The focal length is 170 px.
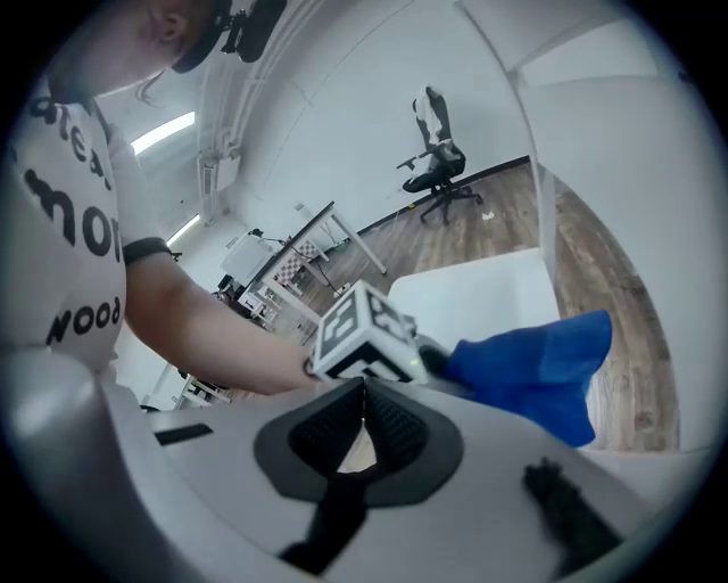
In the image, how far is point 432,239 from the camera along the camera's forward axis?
4.650 ft

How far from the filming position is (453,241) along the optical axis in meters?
1.203

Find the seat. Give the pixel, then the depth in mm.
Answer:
(488,285), 309 mm

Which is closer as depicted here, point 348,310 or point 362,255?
point 348,310

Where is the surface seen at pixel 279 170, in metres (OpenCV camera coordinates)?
(-1.655, -2.273, 2.593)

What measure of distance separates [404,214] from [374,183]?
0.632 metres

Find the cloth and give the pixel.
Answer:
(539, 366)

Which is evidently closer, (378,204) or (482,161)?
(482,161)

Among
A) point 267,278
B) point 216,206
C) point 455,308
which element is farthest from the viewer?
point 216,206

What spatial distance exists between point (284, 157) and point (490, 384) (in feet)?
11.925

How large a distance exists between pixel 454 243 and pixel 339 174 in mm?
2157

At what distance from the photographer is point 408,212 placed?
2.337 meters

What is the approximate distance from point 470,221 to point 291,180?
308.0 cm

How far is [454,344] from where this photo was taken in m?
0.289

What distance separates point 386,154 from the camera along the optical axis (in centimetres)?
187.6

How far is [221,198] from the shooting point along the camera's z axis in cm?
344.0

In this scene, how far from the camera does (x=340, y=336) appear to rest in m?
0.128

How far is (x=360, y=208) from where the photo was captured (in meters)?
2.725

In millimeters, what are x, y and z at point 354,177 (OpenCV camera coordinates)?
(-207, -1733, 2297)
